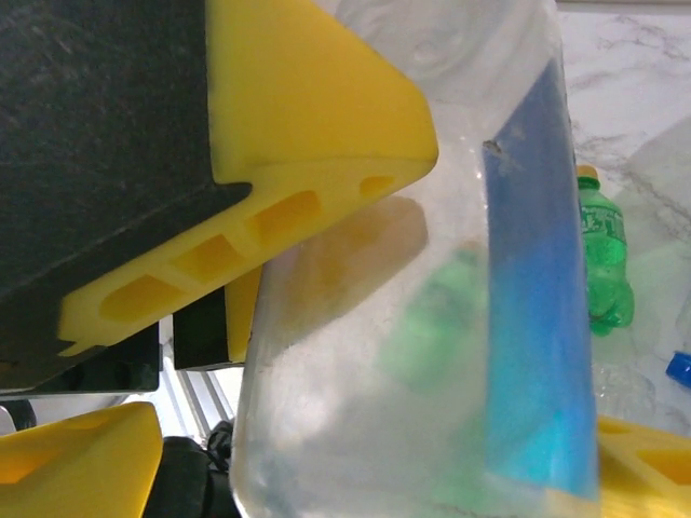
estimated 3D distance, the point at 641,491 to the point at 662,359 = 34.2 cm.
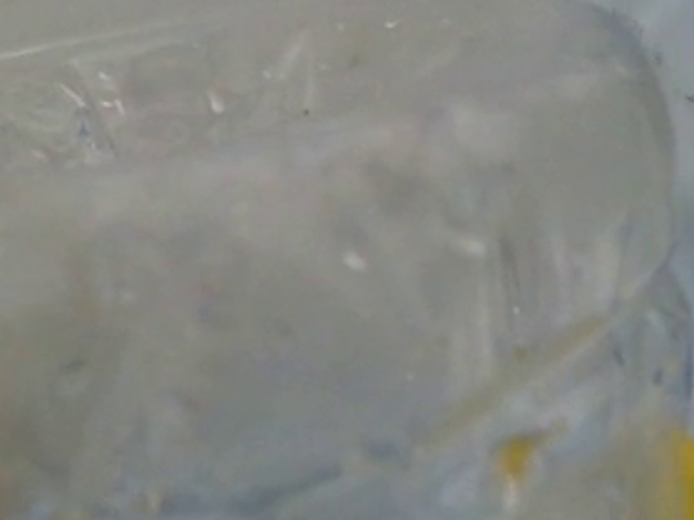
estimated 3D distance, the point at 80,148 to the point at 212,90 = 1.6 cm.
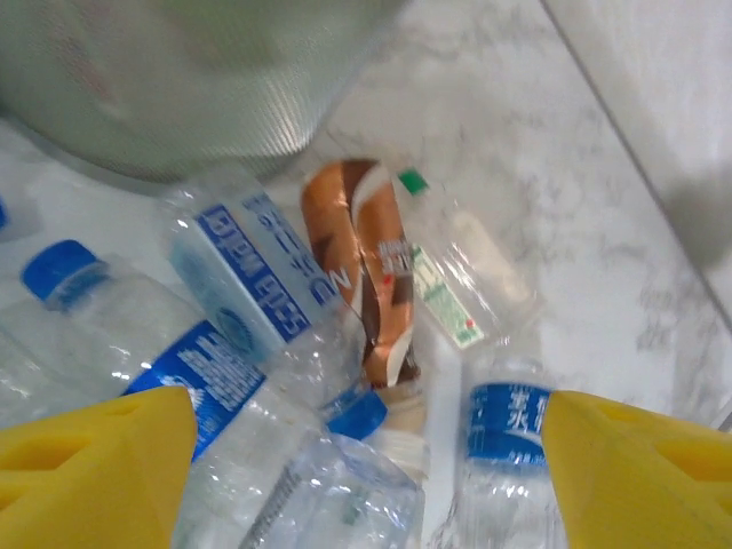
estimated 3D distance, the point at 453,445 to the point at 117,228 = 24.9 cm.
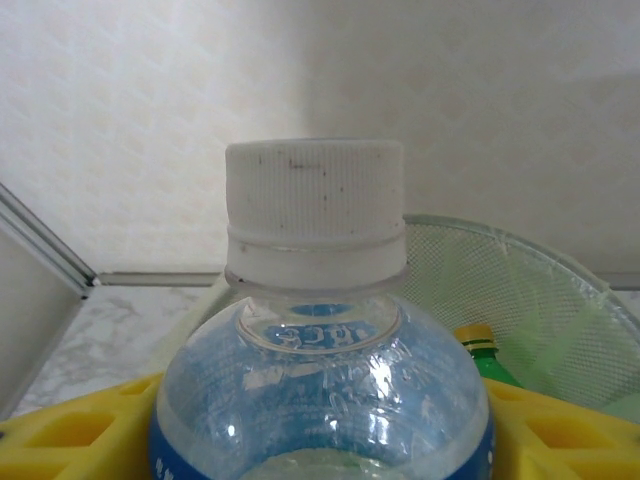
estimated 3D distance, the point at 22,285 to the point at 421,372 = 82.2 cm.
